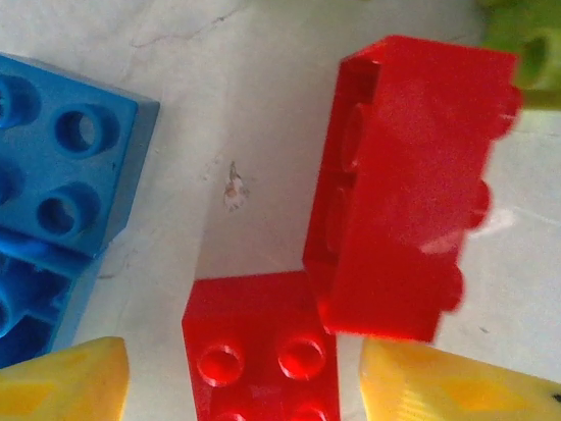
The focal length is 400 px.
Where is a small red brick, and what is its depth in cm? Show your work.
Location: (261, 358)
Opposite edges: (189, 367), (336, 353)
Span in pixels = √((336 - 189)² + (367 - 353)²) = 148 px
Physical span ≈ 3.1 cm
Distance = focal length × physical span / span in pixels = 400 × 3.1 / 148 = 8.4 cm
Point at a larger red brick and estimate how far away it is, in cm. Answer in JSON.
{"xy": [409, 185], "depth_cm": 6.1}
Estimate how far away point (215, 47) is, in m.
0.086
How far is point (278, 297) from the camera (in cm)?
8.6
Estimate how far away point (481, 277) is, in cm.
9.8
